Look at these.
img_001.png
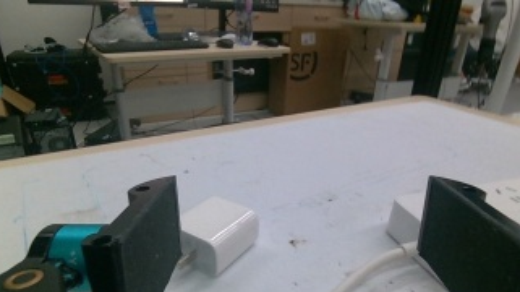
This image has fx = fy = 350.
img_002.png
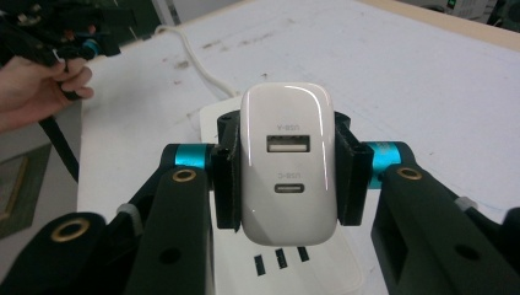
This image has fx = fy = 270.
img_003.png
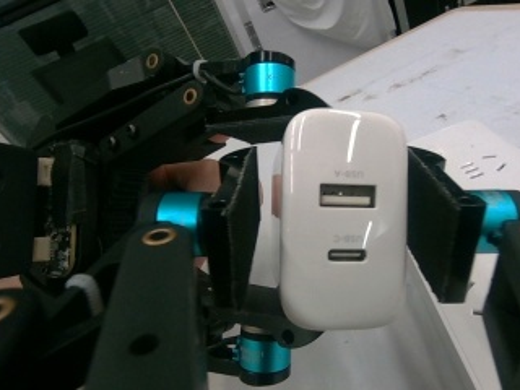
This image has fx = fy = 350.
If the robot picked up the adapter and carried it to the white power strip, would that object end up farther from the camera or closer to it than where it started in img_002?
Farther

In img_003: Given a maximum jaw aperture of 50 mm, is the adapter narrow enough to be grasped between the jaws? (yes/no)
Yes

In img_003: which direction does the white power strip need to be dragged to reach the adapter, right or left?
Left

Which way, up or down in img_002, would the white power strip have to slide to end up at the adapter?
Up

